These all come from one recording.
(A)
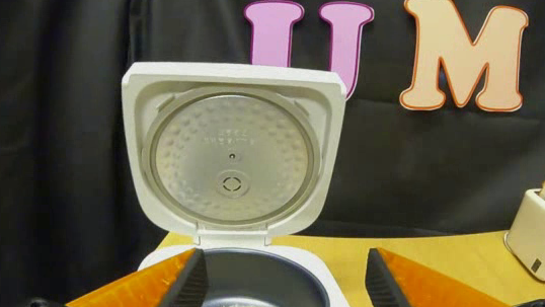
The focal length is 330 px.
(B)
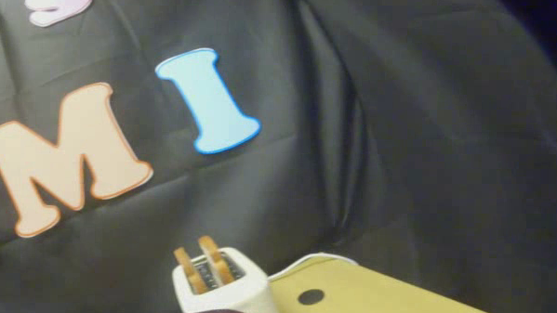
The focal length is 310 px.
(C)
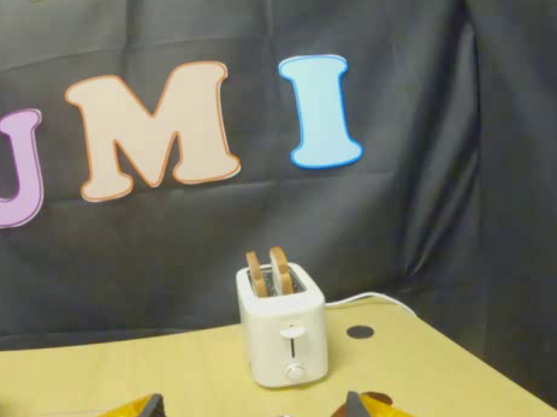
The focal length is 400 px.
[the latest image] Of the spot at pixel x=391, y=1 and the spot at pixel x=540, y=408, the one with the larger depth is the spot at pixel x=391, y=1.
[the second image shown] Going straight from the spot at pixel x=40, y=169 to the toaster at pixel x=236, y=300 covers 554 mm.
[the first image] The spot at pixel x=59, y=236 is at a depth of 596 mm.
